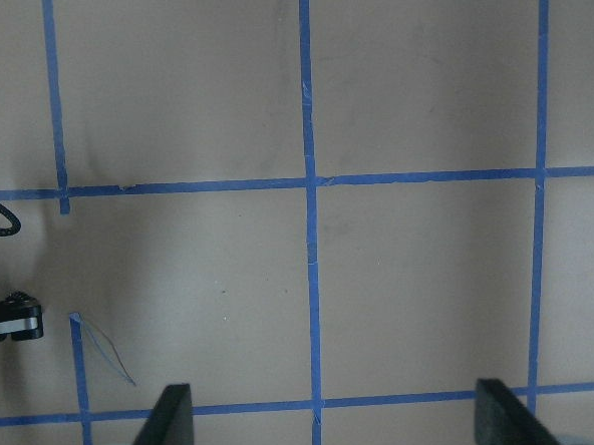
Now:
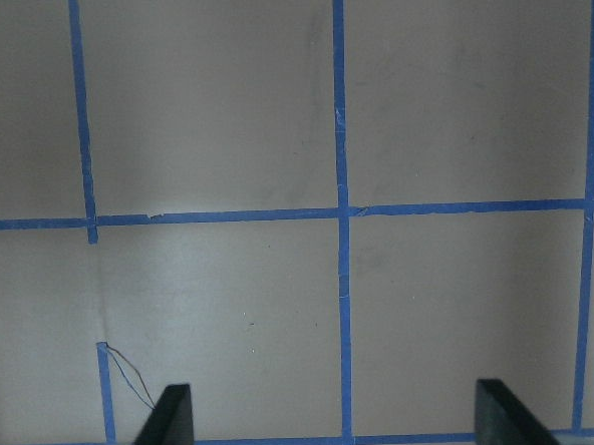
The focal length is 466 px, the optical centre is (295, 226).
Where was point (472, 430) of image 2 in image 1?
[435, 390]
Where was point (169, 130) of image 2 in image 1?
[140, 102]
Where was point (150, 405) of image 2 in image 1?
[124, 375]
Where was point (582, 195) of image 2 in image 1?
[533, 165]
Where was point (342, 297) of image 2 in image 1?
[311, 264]
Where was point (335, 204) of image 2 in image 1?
[303, 174]
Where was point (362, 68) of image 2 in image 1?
[327, 43]
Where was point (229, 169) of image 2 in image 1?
[199, 141]
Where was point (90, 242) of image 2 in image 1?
[62, 212]
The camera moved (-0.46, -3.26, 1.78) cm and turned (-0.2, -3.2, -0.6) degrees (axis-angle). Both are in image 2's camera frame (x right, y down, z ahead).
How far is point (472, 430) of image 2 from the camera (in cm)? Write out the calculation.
In image 1: (435, 390)
Lens distortion: small
Corrected for the turn = (435, 390) rotated by (0.2, 3.2, 0.6) degrees = (462, 393)
Shift in y = 393 − 430 = -37 px
Pixels from centre = 393 − 226 = 167 px
Depth = (focal length × move down − pixels from centre × move ahead) / shift = (466 × (-3.26) − 167 × 1.78) / (-37) = (-1519.16 − 297.26) / (-37) = -1816.42 / (-37) = 49.1 cm
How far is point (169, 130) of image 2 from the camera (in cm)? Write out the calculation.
In image 1: (140, 102)
Lens distortion: small
Corrected for the turn = (140, 102) rotated by (0.2, 3.2, 0.6) degrees = (170, 101)
Shift in y = 101 − 130 = -29 px
Pixels from centre = 101 − 226 = -125 px
Depth = (focal length × move down − pixels from centre × move ahead) / shift = (466 × (-3.26) − (-125) × 1.78) / (-29) = (-1519.16 − (-222.5)) / (-29) = -1296.66 / (-29) = 44.7 cm
